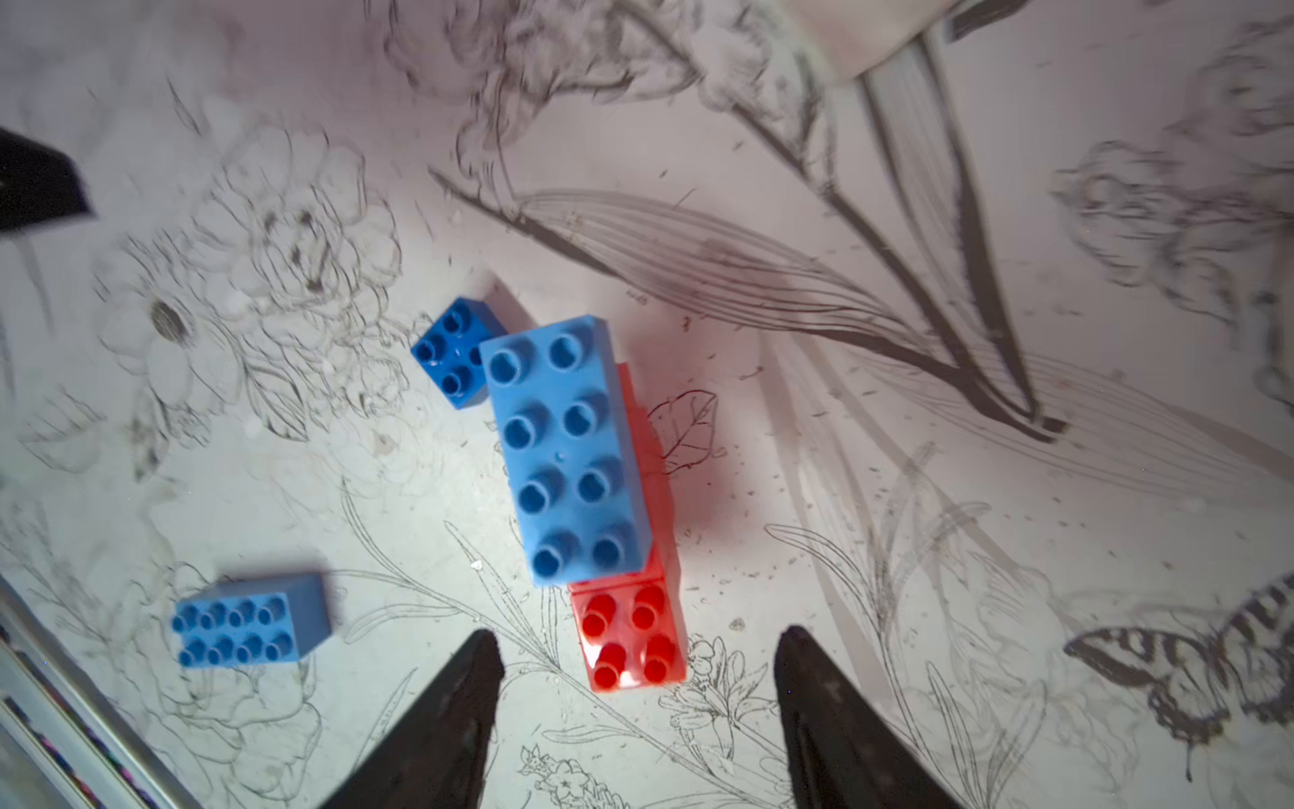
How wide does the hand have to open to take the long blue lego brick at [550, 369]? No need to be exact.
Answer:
roughly 3 centimeters
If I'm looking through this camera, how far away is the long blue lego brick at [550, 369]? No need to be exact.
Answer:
Looks like 12 centimeters.
